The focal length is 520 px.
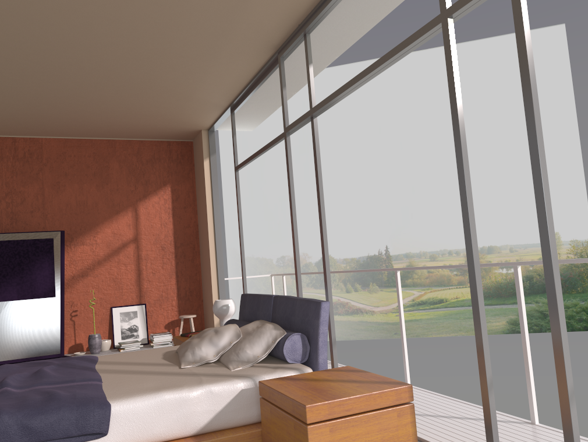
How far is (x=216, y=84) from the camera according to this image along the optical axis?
5501 mm

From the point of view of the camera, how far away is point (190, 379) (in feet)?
9.78

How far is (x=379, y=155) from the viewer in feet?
77.0

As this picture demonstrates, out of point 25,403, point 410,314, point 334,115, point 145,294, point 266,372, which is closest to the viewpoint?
point 25,403

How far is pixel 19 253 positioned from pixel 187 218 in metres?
2.22

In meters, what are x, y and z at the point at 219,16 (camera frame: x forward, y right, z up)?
(4.05, -0.59, 1.60)

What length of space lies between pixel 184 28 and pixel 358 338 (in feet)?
67.4

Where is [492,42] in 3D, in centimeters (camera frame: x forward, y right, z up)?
(2238, 862, 771)

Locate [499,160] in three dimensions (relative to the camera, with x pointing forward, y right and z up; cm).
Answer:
(2199, 877, 257)

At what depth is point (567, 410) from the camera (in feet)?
7.00

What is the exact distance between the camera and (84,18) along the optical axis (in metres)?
3.92

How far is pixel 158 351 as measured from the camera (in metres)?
4.22

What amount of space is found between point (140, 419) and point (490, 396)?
1753 mm

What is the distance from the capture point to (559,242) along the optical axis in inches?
833

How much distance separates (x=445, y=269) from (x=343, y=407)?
69.1ft

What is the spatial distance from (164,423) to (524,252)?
2144cm

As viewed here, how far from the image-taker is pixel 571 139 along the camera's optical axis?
21.3 m

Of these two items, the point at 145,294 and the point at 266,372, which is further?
the point at 145,294

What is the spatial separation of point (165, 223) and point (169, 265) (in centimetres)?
60

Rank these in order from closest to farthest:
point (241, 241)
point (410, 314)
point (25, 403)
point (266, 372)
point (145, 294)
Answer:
point (25, 403) < point (266, 372) < point (241, 241) < point (145, 294) < point (410, 314)

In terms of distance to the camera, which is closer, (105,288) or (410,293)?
(105,288)

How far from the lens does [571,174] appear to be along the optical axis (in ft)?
69.5
